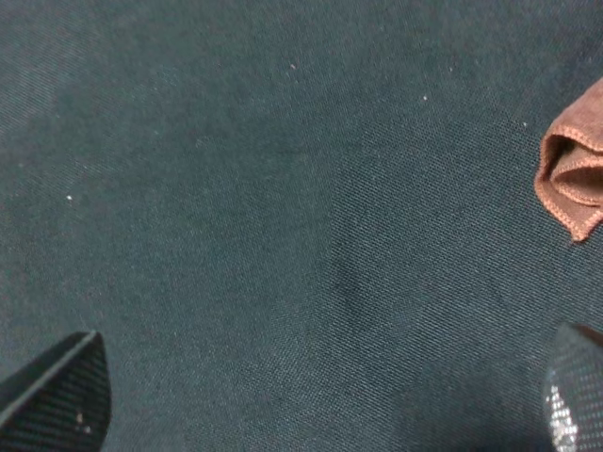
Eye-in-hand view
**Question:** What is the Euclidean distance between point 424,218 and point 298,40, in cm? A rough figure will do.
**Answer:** 14 centimetres.

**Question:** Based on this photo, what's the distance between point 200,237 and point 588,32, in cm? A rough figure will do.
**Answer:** 26 centimetres.

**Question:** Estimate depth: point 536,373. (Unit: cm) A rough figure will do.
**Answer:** 33 centimetres.

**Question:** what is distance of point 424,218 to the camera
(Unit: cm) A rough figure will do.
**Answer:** 34 centimetres.

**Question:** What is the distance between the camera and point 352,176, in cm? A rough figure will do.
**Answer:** 35 centimetres.

